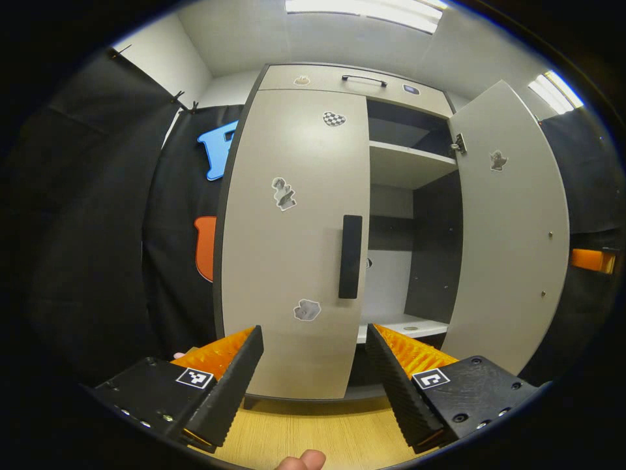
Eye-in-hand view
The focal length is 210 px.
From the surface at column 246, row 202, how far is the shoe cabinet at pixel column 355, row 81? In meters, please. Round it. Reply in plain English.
Estimated: 0.41 metres.
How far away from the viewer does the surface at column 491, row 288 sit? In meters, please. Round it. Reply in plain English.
The camera is 0.26 metres from the surface at column 491, row 288.
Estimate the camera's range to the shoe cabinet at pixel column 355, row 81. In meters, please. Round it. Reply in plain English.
Roughly 0.36 metres from the viewpoint.
